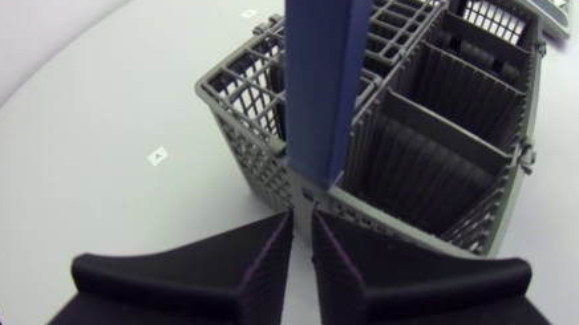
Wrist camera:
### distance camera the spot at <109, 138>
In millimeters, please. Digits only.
283

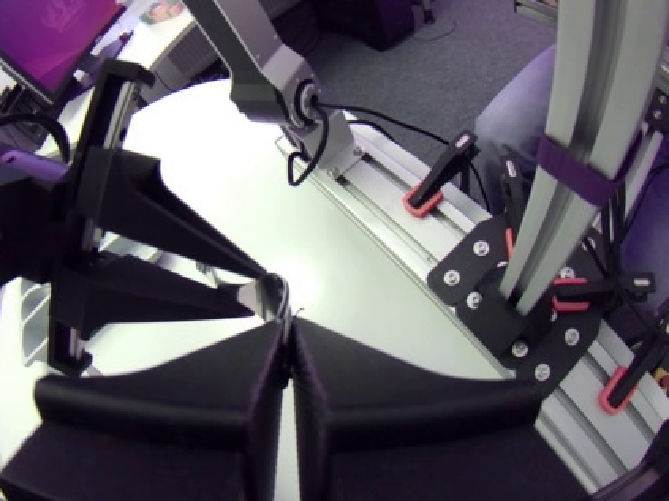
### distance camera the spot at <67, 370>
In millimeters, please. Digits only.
139

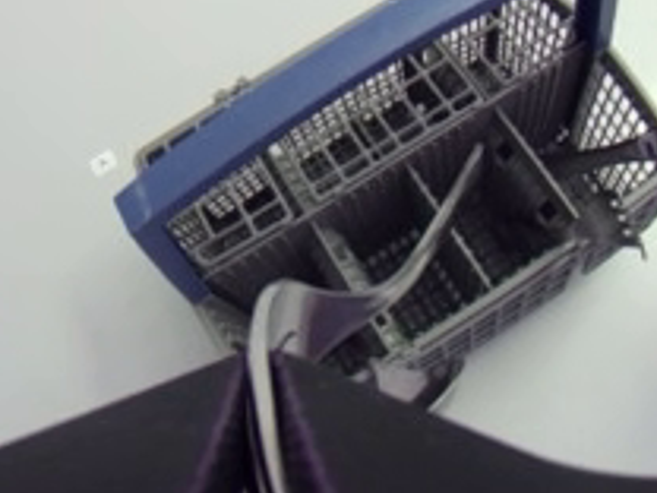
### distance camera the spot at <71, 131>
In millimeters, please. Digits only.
490

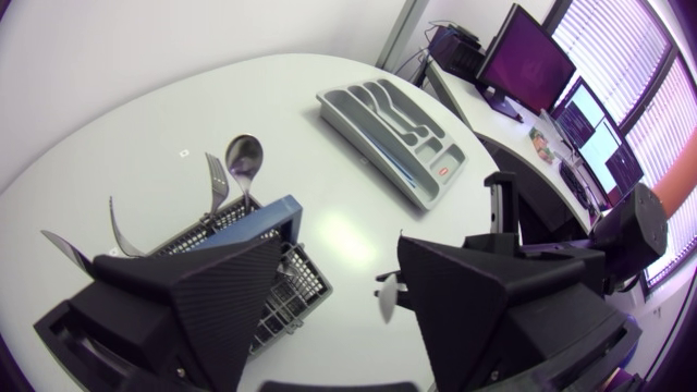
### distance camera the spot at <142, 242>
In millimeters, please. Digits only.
290

